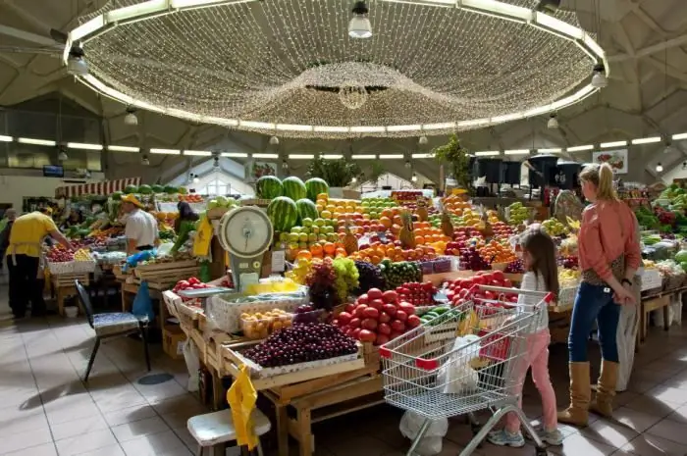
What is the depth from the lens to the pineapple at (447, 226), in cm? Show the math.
Edges: (443, 210), (451, 238)
Physical size parallel to the image plane ~ 34.9 cm
Apparent size = sqrt((451 - 443)**2 + (238 - 210)**2) = 29 px
Focal length ~ 520 px
Depth = focal length * physical size / apparent size = 520 * 34.9 / 29 = 625.8 cm
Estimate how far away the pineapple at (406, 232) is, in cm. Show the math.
Edges: (404, 211), (408, 249)
Physical size parallel to the image plane ~ 39.3 cm
Apparent size = sqrt((408 - 404)**2 + (249 - 211)**2) = 38 px
Depth = focal length * physical size / apparent size = 520 * 39.3 / 38 = 537.8 cm
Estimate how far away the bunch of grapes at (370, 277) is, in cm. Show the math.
Edges: (360, 260), (360, 293)
Physical size parallel to the image plane ~ 25.5 cm
Apparent size = 293 - 260 = 33 px
Depth = focal length * physical size / apparent size = 520 * 25.5 / 33 = 401.8 cm
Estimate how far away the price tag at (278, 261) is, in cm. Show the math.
Edges: (278, 250), (277, 273)
Physical size parallel to the image plane ~ 19.1 cm
Apparent size = sqrt((278 - 277)**2 + (273 - 250)**2) = 23 px
Depth = focal length * physical size / apparent size = 520 * 19.1 / 23 = 431.8 cm
